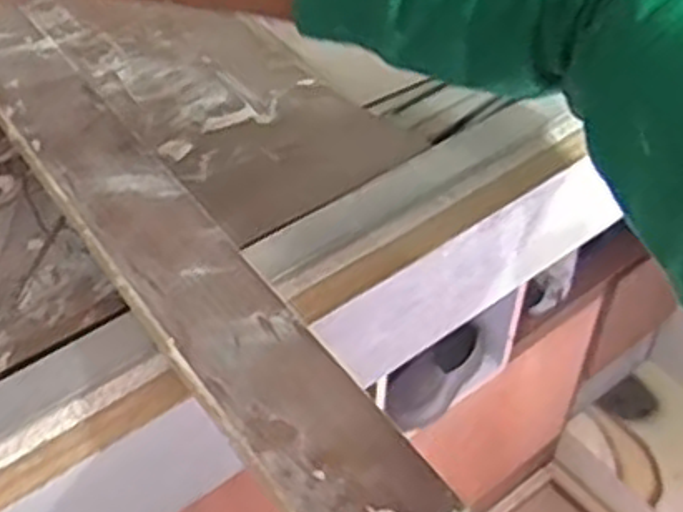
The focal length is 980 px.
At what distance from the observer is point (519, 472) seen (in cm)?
219.8

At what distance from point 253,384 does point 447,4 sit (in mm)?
178

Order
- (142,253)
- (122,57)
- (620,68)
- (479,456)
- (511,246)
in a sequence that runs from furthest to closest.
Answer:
(479,456)
(122,57)
(511,246)
(142,253)
(620,68)

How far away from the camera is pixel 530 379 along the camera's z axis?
6.676ft

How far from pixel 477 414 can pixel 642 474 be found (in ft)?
1.691

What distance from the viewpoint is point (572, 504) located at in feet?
7.793

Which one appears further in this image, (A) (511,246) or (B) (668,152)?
(A) (511,246)

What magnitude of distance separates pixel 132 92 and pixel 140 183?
5.93 inches

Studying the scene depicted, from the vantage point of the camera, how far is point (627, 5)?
38.3 centimetres

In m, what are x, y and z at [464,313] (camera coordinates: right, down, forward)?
(0.066, 0.030, 0.520)

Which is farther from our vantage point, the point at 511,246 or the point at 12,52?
the point at 12,52

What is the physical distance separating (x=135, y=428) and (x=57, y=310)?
0.089 m

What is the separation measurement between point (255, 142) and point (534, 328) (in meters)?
1.467

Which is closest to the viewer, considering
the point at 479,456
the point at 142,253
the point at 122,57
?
the point at 142,253

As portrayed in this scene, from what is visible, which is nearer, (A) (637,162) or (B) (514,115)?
(A) (637,162)

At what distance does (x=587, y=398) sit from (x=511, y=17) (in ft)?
6.844

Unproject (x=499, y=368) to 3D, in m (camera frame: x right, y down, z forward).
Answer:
(0.314, 0.223, 1.939)

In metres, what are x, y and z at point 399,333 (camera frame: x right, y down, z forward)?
(0.030, 0.040, 0.502)

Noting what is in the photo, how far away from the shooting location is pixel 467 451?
212.5cm

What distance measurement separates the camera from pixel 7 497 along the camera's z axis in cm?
37.3

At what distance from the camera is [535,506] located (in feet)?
7.838

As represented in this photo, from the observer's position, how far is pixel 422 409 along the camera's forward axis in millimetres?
1850

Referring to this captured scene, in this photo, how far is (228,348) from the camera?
0.380 metres
